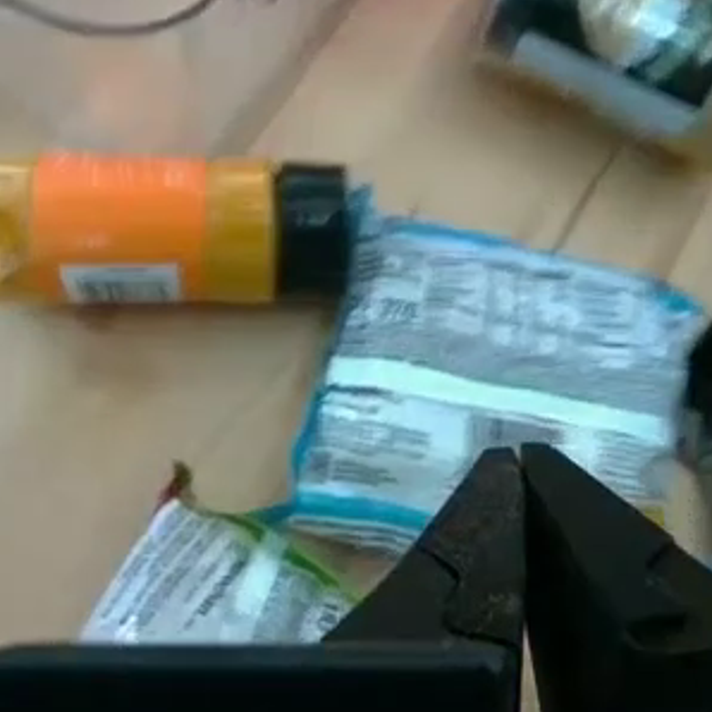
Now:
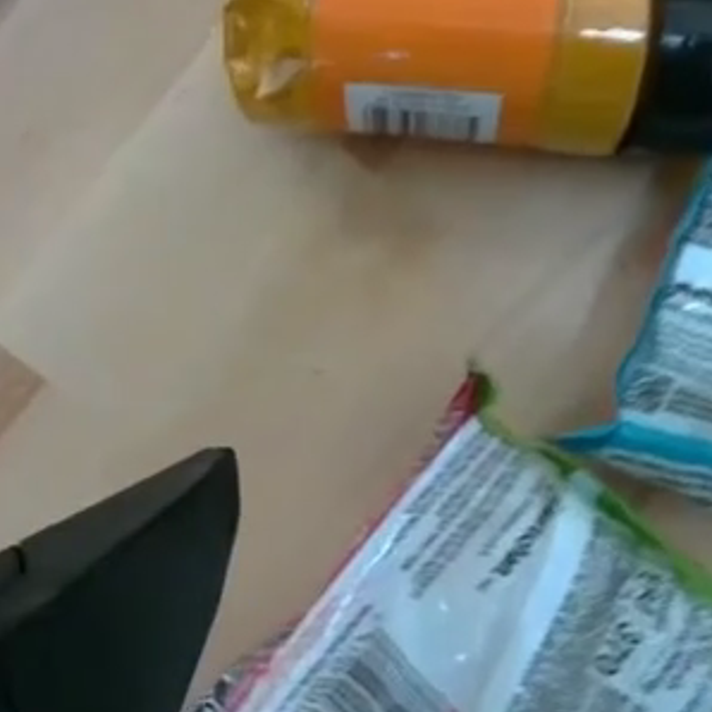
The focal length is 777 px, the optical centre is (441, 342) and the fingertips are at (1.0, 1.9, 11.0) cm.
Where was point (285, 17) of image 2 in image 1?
[8, 224]
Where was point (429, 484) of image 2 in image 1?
[138, 553]
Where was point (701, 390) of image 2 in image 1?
[352, 458]
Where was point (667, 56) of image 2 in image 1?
[287, 228]
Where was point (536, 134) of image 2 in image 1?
[210, 290]
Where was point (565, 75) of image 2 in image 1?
[217, 246]
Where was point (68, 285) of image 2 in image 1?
out of view
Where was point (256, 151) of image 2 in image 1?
[1, 327]
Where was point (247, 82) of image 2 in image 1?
out of view
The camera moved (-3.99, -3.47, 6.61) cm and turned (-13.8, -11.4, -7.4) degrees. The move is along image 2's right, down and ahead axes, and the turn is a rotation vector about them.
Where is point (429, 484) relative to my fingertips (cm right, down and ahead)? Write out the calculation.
Match in image 1: (138, 553)
Lens distortion: small
Corrected for the turn = (138, 553) rotated by (13.8, 11.4, 7.4) degrees = (301, 327)
Parallax in y = 327 - 484 = -157 px
Pixels from centre = 327 - 342 = -15 px
Depth = (focal length × move down - pixels from centre × move ahead) / parallax = (777 × (-3.47) - (-15) × 6.61) / (-157) = (-2696.19 - (-99.15)) / (-157) = -2597.04 / (-157) = 16.5 cm
Right of the camera = (x - centre x) × depth / focal length = (429 - 441) × 16.5 / 777 = -0.3 cm
Down from the camera = (y - centre y) × depth / focal length = (484 - 342) × 16.5 / 777 = 3.0 cm
Offset = (right, down, depth) - fingertips = (-0.3, 3.0, 16.5) - (1.0, 1.9, 11.0) = (-1.3, 1.1, 5.5) cm
Between the fingers? no
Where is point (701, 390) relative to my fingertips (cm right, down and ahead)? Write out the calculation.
Match in image 1: (352, 458)
Lens distortion: small
Corrected for the turn = (352, 458) rotated by (13.8, 11.4, 7.4) degrees = (506, 267)
Parallax in x = 506 - 701 = -195 px
Pixels from centre = 506 - 441 = 65 px
Depth = (focal length × move right - pixels from centre × move ahead) / parallax = (777 × (-3.99) - 65 × 6.61) / (-195) = (-3100.23 - 429.65) / (-195) = -3529.88 / (-195) = 18.1 cm
Right of the camera = (x - centre x) × depth / focal length = (701 - 441) × 18.1 / 777 = 6.1 cm
Down from the camera = (y - centre y) × depth / focal length = (390 - 342) × 18.1 / 777 = 1.1 cm
Offset = (right, down, depth) - fingertips = (6.1, 1.1, 18.1) - (1.0, 1.9, 11.0) = (5.1, -0.8, 7.1) cm
Between the fingers? no
